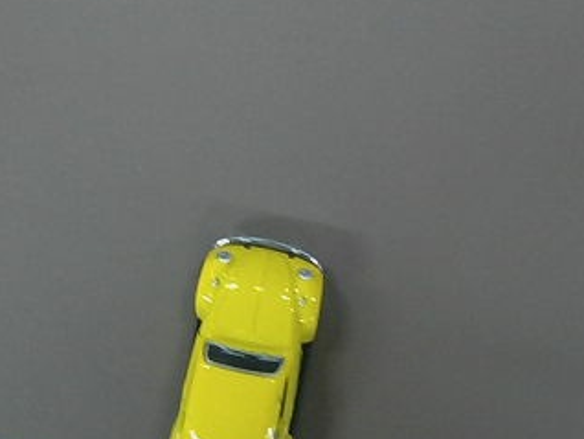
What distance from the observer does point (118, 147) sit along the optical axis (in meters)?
0.33

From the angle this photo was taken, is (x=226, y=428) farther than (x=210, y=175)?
No

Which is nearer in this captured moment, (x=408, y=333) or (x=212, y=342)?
(x=212, y=342)

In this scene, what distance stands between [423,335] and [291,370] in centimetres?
5.5

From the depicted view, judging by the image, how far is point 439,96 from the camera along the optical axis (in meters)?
0.32

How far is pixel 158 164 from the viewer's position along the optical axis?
1.080 ft

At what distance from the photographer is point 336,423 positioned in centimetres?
33.6

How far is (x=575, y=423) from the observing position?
1.078ft

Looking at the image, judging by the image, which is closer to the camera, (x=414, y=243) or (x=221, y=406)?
(x=221, y=406)

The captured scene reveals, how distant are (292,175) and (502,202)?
0.08m

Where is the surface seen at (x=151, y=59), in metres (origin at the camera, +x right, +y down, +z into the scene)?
(-0.053, -0.061, 0.325)

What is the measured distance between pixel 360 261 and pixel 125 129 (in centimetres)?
10.3

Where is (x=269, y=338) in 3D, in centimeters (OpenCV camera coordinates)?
(-0.8, 4.3, 30.9)

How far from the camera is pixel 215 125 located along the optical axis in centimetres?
32.6

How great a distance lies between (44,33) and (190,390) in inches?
5.70

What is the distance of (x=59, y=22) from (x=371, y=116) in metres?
0.12

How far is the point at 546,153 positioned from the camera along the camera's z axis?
12.57 inches

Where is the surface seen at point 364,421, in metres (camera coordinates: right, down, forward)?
(0.029, 0.080, 0.335)

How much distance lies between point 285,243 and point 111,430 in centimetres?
10.3

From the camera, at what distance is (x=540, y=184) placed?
0.32m

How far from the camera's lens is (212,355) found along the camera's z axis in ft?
1.01
